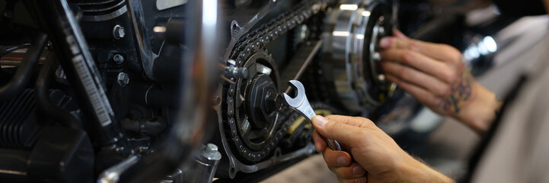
Is the separation between the silver spanner @ (304,107) and the camera under 47 in?
yes

Where along the depth axis is the surface at (30,110), counting from the camera? Tell me briefly.
32.2 in, roughly.

depth of the surface at (236,59)
Tell me briefly.
About 35.1 in.

What's the depth to the surface at (335,43)? Tell me briefly.
44.1 in, roughly.

How far away from the viewer does the surface at (154,56) sit? Answer in a sentence.
That's 34.5 in.

How far is the surface at (335,43) to the silver spanner @ (304,107)? Tell me briefly.
roughly 9.6 in

